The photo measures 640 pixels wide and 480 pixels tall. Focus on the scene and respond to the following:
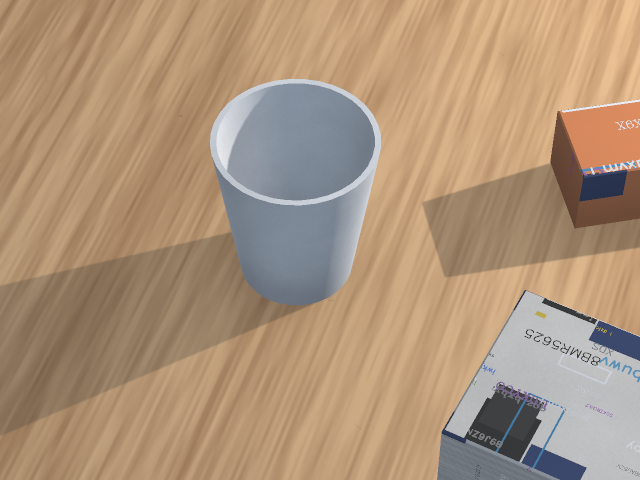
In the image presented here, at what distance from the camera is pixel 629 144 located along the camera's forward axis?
3.172 feet

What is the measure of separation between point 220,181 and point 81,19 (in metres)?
0.225

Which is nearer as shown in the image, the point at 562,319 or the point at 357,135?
the point at 562,319

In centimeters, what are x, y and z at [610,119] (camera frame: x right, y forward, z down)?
(14.8, 97.8, -6.2)

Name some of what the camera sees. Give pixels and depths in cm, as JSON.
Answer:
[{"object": "cup", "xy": [295, 162], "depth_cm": 95.7}]

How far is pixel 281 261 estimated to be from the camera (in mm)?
918

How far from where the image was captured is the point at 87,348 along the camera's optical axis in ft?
3.065

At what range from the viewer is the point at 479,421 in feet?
2.174

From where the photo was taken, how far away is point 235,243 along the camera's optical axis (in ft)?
3.089

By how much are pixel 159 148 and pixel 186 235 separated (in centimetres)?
6.2

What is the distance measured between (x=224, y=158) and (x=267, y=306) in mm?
82

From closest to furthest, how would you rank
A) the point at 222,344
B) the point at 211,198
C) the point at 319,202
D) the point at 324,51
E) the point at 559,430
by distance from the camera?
the point at 559,430 < the point at 319,202 < the point at 222,344 < the point at 211,198 < the point at 324,51

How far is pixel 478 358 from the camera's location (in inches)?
36.67

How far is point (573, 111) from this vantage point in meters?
0.981

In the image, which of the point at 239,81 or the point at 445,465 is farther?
the point at 239,81

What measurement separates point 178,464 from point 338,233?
0.132m

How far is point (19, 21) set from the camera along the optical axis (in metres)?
1.079

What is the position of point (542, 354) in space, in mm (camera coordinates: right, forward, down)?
(79, 681, 41)
